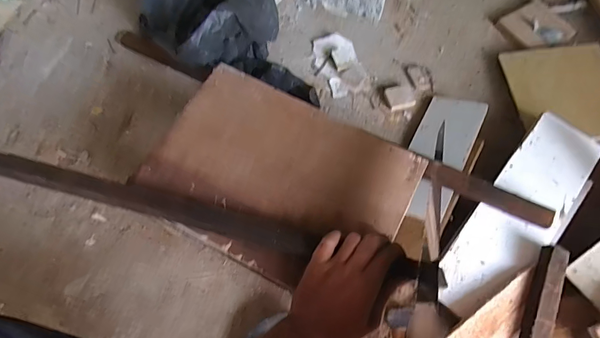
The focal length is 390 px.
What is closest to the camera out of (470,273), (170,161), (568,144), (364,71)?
(170,161)

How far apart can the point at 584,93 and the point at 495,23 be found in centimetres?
24.2

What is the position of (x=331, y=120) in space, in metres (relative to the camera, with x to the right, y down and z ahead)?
(0.042, -0.065, 0.523)

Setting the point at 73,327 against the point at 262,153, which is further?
the point at 73,327

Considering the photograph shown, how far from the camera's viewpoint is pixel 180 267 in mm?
650

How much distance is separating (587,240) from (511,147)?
0.186 m

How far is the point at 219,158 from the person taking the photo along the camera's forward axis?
0.504m

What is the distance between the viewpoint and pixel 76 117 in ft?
2.529

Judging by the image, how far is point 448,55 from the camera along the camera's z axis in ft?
2.758

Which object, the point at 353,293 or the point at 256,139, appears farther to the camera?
the point at 256,139

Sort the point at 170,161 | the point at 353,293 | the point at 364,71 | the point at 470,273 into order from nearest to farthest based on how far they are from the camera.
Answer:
the point at 353,293 → the point at 170,161 → the point at 470,273 → the point at 364,71

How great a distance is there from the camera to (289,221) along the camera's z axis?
0.468 m

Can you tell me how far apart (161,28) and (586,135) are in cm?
80.2

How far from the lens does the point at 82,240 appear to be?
26.16 inches

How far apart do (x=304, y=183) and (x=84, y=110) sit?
0.534 metres

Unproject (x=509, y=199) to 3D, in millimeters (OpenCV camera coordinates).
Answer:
(342, 50, 640)

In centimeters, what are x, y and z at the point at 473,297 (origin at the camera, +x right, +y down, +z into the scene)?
(26.1, 19.3, 59.0)

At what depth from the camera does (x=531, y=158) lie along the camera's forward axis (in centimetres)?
67.6

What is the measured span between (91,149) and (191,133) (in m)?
0.339

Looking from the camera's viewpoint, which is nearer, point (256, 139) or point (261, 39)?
point (256, 139)

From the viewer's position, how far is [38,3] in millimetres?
878

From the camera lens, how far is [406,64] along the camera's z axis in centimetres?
82.8

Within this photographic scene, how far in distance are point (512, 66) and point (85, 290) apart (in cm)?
90.7
